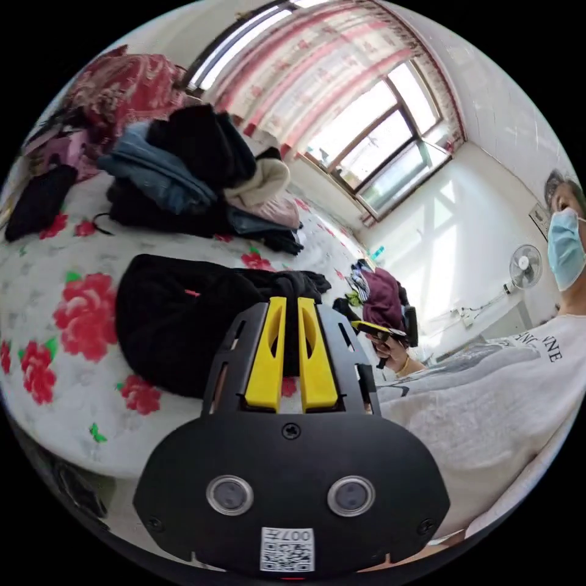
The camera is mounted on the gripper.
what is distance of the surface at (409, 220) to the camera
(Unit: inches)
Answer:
Close to 82.1 in.
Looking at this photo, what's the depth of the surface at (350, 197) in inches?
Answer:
The depth is 85.2 in.
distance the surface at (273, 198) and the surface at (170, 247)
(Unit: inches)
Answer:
Roughly 18.5 in.
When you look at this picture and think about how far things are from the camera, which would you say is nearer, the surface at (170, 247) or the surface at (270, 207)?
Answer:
The surface at (170, 247) is closer to the camera.
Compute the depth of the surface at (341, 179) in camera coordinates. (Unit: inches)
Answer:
I'd say 83.3 in.
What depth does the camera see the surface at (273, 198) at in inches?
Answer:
The depth is 26.6 in.
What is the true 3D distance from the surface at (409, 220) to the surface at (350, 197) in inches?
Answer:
About 38.0 in apart.
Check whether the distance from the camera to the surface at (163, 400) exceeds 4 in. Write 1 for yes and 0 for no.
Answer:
1
